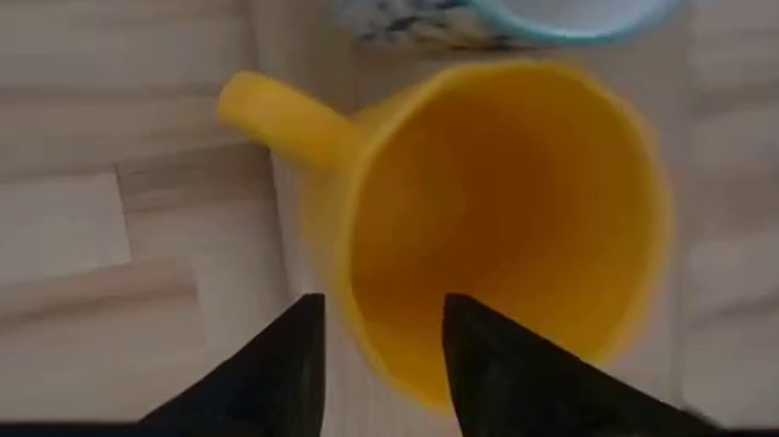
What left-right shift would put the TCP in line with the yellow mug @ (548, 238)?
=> 0.050 m right
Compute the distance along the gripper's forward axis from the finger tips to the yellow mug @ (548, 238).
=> roughly 0.052 m
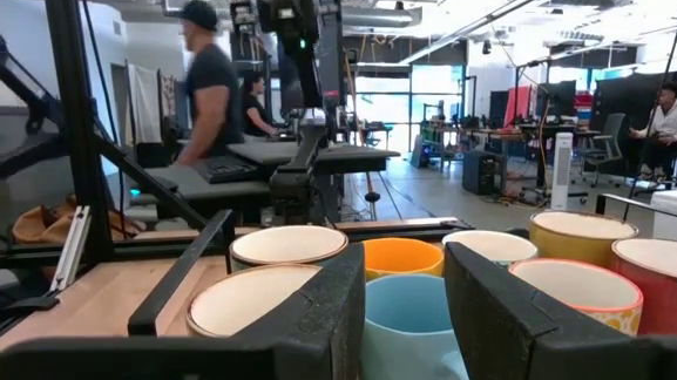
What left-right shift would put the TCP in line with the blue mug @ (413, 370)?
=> 0.014 m right
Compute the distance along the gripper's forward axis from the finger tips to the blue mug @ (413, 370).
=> roughly 0.078 m
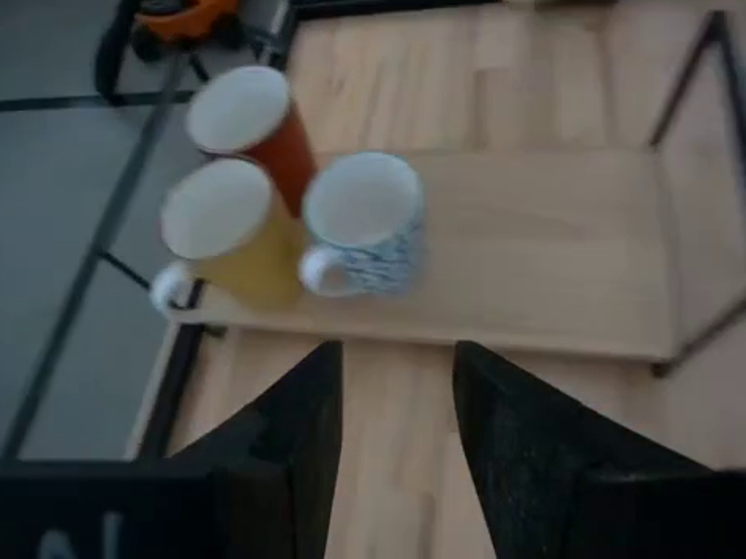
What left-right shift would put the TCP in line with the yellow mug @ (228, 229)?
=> 0.106 m left
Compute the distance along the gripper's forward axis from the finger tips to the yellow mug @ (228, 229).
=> roughly 0.259 m
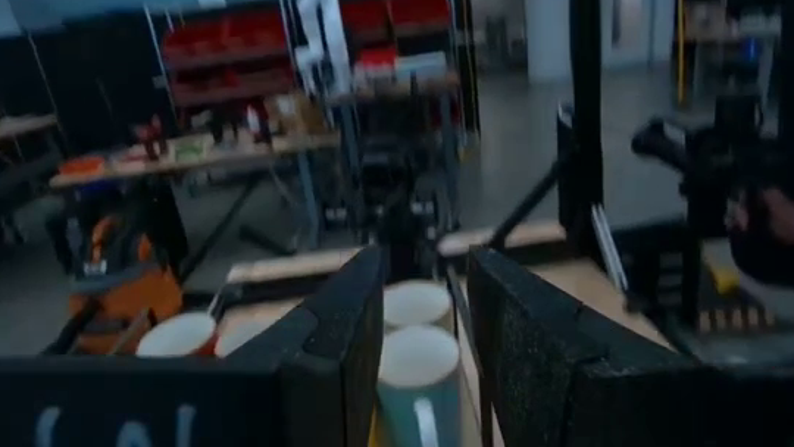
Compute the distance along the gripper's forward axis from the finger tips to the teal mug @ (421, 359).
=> roughly 0.305 m
